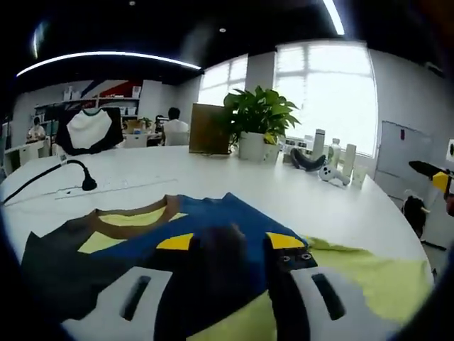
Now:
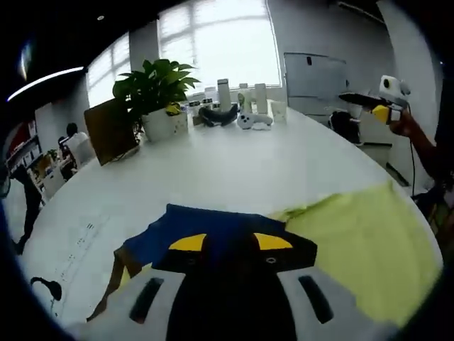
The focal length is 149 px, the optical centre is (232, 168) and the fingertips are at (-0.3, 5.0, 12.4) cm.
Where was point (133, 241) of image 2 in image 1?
[186, 198]
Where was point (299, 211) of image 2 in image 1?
[324, 244]
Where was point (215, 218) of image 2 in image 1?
[256, 214]
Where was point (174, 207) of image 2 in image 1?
[232, 197]
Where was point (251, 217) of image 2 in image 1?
[283, 227]
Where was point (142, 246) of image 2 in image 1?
[191, 204]
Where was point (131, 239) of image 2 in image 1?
[185, 197]
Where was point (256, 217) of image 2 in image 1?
[288, 228]
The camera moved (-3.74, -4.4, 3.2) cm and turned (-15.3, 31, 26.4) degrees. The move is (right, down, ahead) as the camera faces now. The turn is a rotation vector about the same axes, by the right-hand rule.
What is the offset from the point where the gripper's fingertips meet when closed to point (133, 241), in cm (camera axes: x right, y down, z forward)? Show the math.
Match in image 1: (186, 198)
Lens distortion: too large to triangulate
Depth ≈ 14.5 cm
Right of the camera ≈ -12.7 cm
Down from the camera ≈ 9.4 cm
Offset = (right, down, depth) − fingertips = (-12.7, 9.4, 14.5) − (-0.3, 5.0, 12.4) = (-12.4, 4.4, 2.1) cm
Is that point where the fingertips would close? no
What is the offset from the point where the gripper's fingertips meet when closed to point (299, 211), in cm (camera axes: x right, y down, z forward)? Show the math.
Match in image 1: (324, 244)
Lens distortion: too large to triangulate
Depth ≈ 16.5 cm
Right of the camera ≈ 8.2 cm
Down from the camera ≈ 5.2 cm
Offset = (right, down, depth) − fingertips = (8.2, 5.2, 16.5) − (-0.3, 5.0, 12.4) = (8.5, 0.2, 4.1) cm
Is that point where the fingertips would close? no
